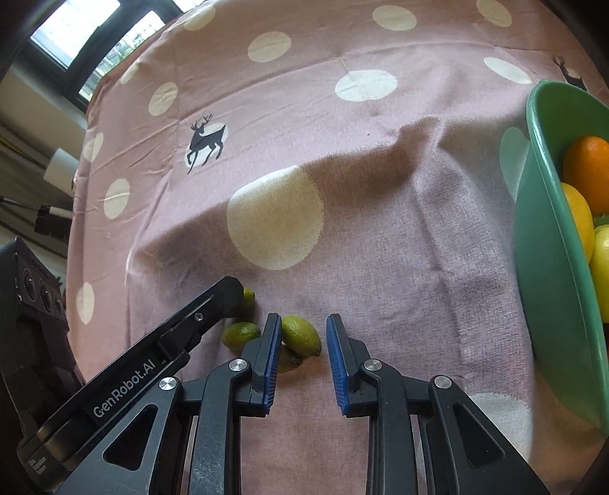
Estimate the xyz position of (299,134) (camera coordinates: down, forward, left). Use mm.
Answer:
(-115, 193, 3)

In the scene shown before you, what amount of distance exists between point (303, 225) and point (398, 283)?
6.7 centimetres

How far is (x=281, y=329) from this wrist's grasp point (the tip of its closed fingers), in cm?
1.7

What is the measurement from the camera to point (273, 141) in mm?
202

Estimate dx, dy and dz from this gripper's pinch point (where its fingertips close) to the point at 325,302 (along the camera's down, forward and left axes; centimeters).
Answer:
(-1.2, 0.5, -1.2)

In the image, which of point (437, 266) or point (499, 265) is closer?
point (499, 265)

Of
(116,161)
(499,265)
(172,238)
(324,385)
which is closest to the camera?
(499,265)

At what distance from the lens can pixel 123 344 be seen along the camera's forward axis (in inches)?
8.14

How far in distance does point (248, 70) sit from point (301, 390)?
0.379m

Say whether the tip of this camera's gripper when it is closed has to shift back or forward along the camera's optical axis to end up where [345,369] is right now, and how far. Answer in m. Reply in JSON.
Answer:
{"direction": "back", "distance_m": 0.053}

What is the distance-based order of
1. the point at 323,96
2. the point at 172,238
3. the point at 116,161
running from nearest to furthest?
the point at 172,238 < the point at 323,96 < the point at 116,161

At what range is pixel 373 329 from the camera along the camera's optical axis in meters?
0.115

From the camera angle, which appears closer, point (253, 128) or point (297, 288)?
point (297, 288)

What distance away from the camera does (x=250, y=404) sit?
0.065 metres

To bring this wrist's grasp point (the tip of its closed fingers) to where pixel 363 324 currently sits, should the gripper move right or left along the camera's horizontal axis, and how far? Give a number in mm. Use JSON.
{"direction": "right", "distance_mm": 31}

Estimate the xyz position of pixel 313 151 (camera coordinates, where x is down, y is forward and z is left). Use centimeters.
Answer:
(-8.6, 17.1, -0.8)

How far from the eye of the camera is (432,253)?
0.101 meters

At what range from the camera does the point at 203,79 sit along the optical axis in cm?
26.4

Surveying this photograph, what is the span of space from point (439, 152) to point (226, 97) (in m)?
0.293

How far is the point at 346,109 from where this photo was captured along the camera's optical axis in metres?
0.183

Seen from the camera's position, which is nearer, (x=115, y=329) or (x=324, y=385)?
(x=324, y=385)

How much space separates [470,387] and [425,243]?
0.241ft

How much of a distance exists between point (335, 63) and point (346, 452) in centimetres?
37.5

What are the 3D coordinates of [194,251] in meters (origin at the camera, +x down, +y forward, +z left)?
(-0.007, 0.171, 0.085)

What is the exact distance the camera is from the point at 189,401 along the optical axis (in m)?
0.062

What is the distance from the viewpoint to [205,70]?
261 mm

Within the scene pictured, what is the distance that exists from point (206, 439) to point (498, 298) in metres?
0.116
